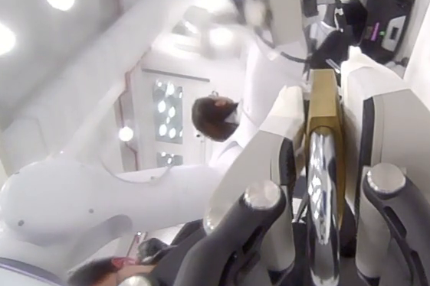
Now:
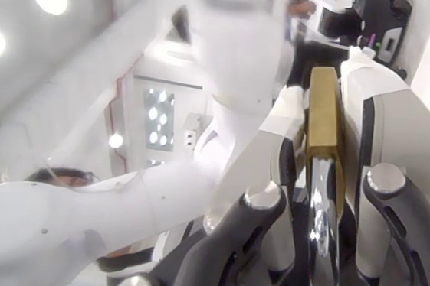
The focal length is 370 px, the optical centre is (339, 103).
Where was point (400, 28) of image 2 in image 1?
[404, 17]
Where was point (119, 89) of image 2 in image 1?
[128, 83]
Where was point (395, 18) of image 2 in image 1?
[399, 7]
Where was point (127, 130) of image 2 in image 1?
[137, 123]
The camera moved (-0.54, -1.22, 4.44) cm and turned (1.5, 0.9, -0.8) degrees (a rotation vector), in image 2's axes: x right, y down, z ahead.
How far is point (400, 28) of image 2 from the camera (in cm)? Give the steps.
In image 1: (404, 17)
Lens distortion: small
Without the rotation = (404, 17) rotated by (-1.5, -0.9, 0.8) degrees = (399, 28)
Shift in x = 399 - 400 = -1 px, too small to triangulate
Depth: about 229.6 cm
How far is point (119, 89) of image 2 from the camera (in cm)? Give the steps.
In image 1: (128, 83)
Lens distortion: too large to triangulate
Depth: about 478.5 cm
